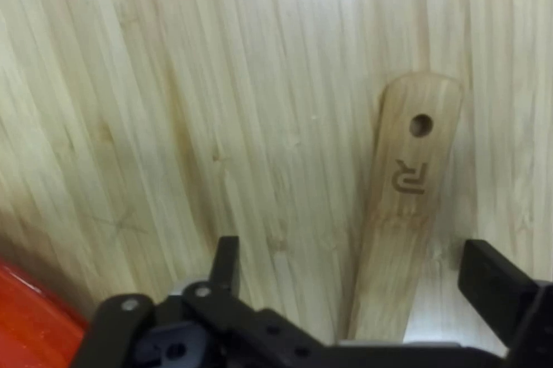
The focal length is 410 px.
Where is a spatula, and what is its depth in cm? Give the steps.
Position in the image: (399, 251)
Opposite edges: (368, 202), (436, 213)
Size in pixels = √((436 − 368)² + (213 − 202)²) = 69 px
Real size ≈ 2.4 cm
Distance from the camera = focal length × real size / size in pixels = 410 × 2.4 / 69 = 14.3 cm
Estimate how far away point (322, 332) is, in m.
0.175
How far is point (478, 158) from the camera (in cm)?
14.8
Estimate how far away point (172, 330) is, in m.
0.110
